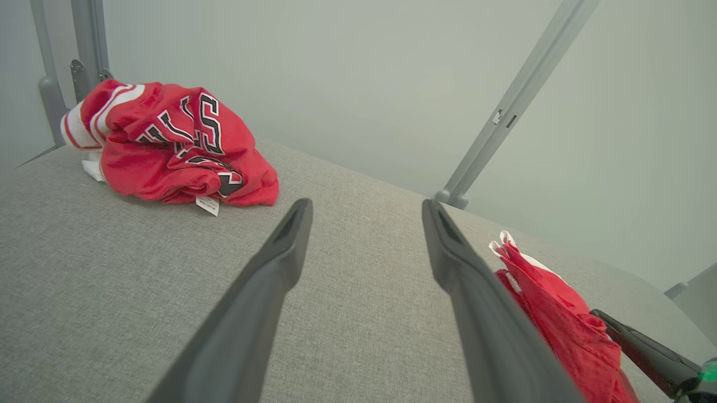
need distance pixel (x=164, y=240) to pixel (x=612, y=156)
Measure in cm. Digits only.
92.7
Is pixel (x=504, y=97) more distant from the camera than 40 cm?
Yes.
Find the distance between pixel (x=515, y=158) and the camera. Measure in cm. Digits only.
69.2
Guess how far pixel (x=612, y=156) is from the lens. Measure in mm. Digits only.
662
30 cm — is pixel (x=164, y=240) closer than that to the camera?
Yes.
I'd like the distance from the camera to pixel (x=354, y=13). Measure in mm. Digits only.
539
